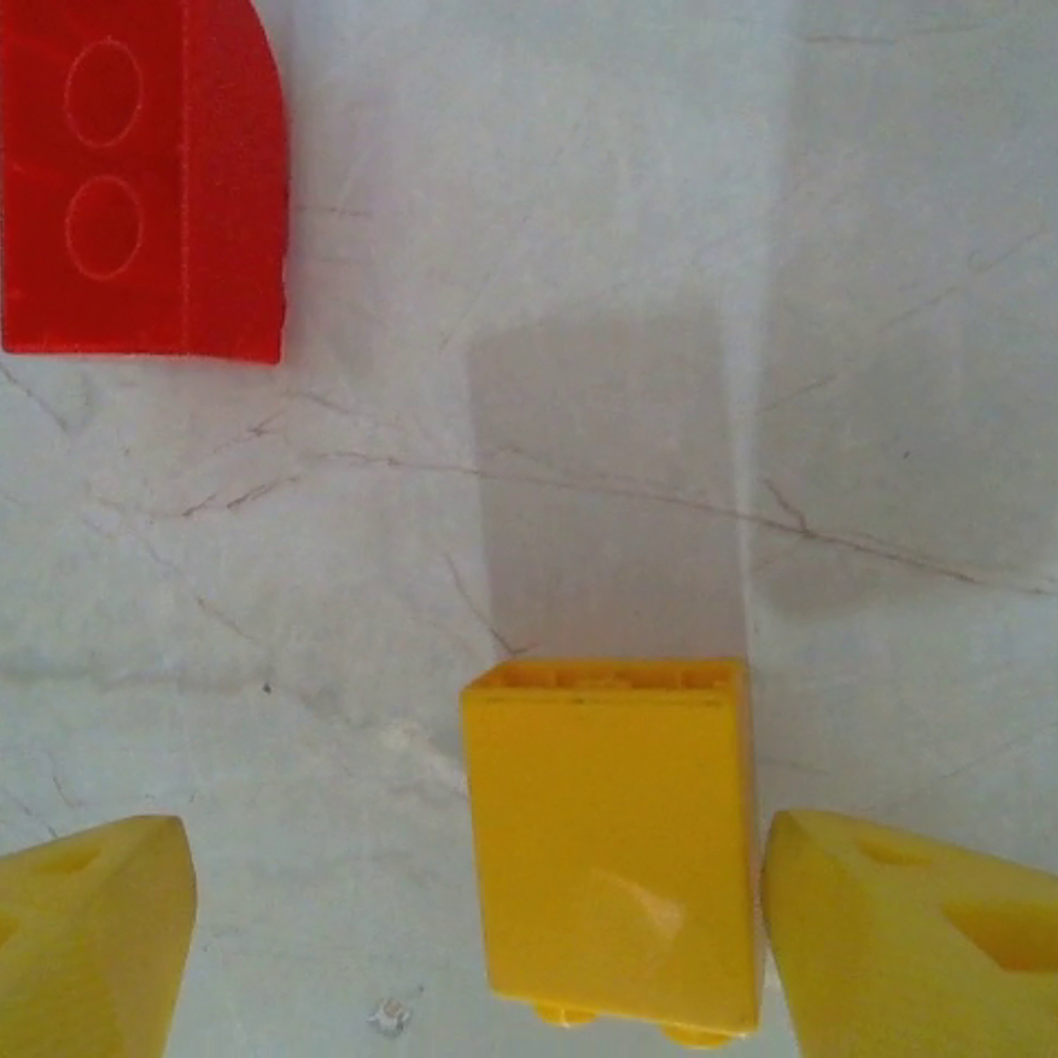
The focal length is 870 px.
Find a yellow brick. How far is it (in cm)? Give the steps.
Pixel: (611, 838)
Edges: (477, 859), (750, 847)
Size in the image = sqrt((750 - 477)^2 + (859 - 847)^2) = 273 px
Actual size: about 3.1 cm
Distance from the camera = focal length * actual size / size in the image = 870 * 3.1 / 273 = 9.9 cm
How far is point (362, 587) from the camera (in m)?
0.123
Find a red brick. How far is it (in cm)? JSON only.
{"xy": [139, 177], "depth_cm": 10.5}
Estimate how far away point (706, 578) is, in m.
0.104
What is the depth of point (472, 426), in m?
0.114
